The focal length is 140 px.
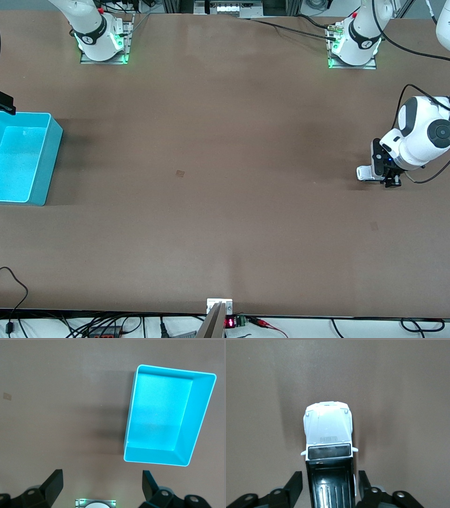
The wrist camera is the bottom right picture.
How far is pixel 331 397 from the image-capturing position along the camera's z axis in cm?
16.1

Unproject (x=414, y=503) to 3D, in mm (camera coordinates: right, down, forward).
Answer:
(52, 54, 94)

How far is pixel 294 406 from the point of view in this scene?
161 millimetres

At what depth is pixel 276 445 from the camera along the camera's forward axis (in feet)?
0.55

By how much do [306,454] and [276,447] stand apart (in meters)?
0.06

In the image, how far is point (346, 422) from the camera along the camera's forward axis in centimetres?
13.8

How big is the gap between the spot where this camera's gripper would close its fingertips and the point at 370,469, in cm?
5.3

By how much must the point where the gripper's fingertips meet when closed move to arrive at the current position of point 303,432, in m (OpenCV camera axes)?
(-0.034, -0.054, 0.003)

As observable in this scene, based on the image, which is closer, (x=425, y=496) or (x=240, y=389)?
(x=240, y=389)

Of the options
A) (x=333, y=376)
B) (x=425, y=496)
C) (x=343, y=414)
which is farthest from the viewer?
(x=425, y=496)

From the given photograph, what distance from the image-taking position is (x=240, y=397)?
0.16 metres

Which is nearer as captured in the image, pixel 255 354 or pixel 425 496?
pixel 255 354

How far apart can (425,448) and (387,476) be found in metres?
0.06

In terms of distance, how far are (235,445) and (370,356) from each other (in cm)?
19.4

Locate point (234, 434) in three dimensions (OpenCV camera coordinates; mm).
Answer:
(-128, 11, 164)

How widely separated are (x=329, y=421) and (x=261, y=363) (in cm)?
10.4

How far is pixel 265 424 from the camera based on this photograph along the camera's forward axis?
0.537 ft

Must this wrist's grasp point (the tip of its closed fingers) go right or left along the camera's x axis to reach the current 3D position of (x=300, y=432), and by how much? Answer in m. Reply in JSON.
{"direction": "left", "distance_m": 0.037}

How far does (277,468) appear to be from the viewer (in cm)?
17.3

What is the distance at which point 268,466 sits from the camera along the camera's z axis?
0.566ft

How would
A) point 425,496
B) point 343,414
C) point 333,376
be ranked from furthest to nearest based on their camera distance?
1. point 425,496
2. point 333,376
3. point 343,414

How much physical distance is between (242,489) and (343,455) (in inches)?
5.94

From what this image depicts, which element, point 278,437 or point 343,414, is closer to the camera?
point 343,414

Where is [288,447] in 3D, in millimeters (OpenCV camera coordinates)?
(-64, 28, 169)

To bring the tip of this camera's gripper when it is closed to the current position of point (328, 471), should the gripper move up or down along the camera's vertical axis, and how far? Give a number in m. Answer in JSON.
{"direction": "up", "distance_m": 0.020}

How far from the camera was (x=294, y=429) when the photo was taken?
0.17 m

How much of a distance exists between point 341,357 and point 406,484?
18.4 cm
